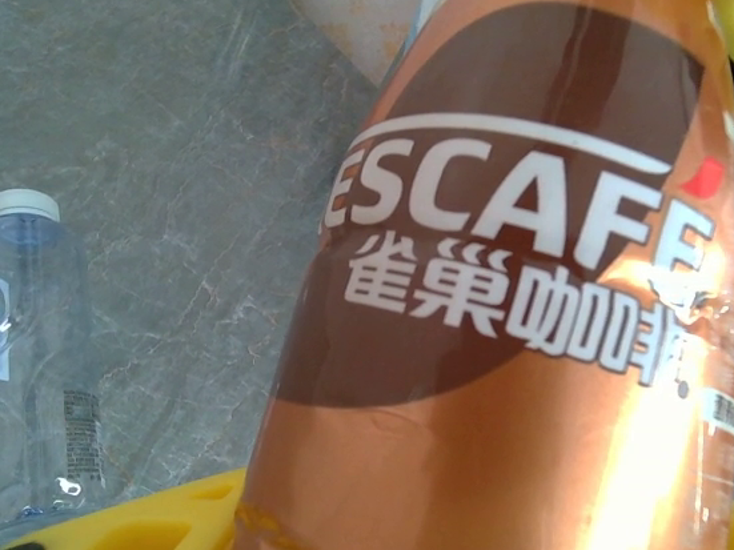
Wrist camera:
> Pushing the bottle at (498, 433) from its right side in the image, would it travel toward the middle or the edge of the photo?
the middle
> In a 1x2 grid whose cells are indexed by increasing x, which cell contains the white cap at (28, 207), column 0 or column 1?
column 0
> If the bottle at (498, 433) had been mistakenly moved to exactly where the white cap at (28, 207) is, which way would it need to go back in the image, left or right?
right
> If a robot cleared objects in order of distance from the camera, farthest first, would the white cap at (28, 207) be cleared before the bottle at (498, 433)?
yes
> Starting at the camera, which would the arm touch after the shorter straight move, the bottle at (498, 433) or the white cap at (28, 207)?
the bottle
